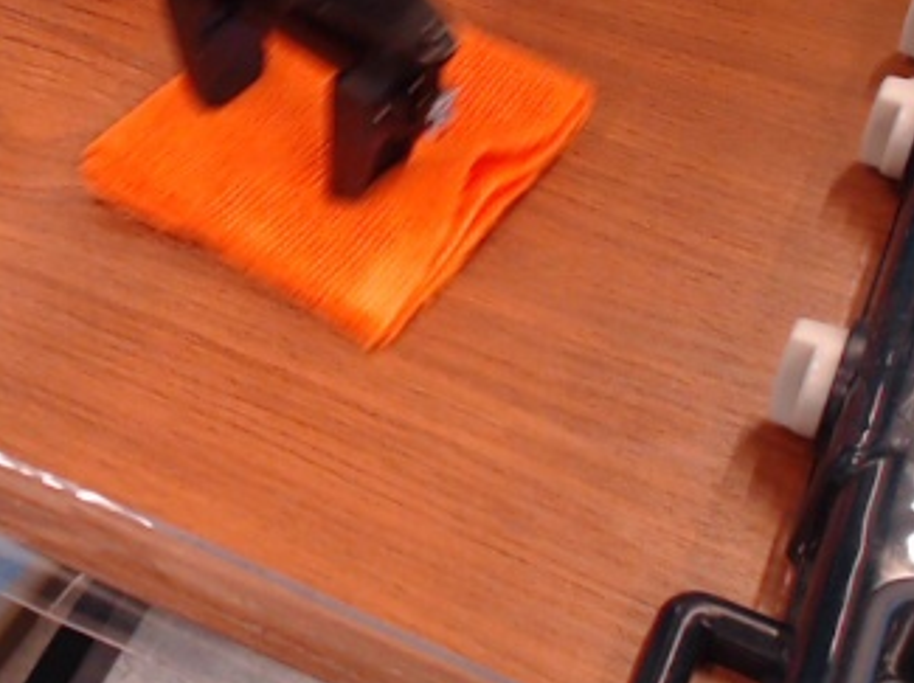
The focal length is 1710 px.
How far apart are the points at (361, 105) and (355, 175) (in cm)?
2.6
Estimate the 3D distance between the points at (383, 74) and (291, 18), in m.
0.036
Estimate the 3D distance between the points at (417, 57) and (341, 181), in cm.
4.5
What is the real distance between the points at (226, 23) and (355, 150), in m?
0.062
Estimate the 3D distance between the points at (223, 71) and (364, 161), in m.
0.065
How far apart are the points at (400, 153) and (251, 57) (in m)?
0.058
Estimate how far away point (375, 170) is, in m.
0.469
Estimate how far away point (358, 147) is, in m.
0.445
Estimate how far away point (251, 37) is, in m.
0.497
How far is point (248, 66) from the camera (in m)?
0.503
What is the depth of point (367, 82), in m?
0.431
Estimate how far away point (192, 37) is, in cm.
47.6
